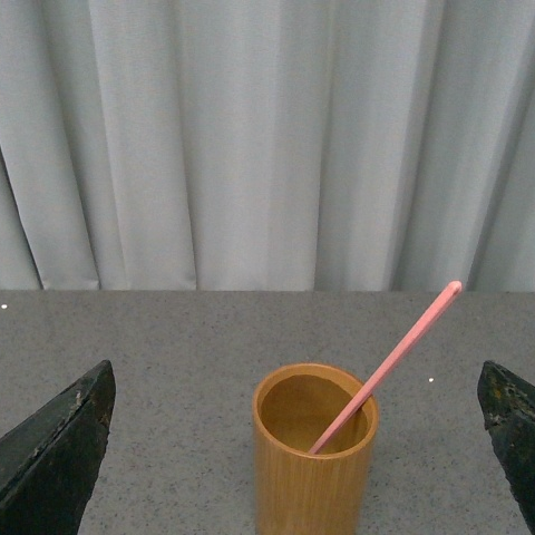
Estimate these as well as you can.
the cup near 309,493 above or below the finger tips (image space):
below
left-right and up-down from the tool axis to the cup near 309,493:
3 cm right, 18 cm down
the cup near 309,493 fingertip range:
20 cm
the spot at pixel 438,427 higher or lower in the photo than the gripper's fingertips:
lower
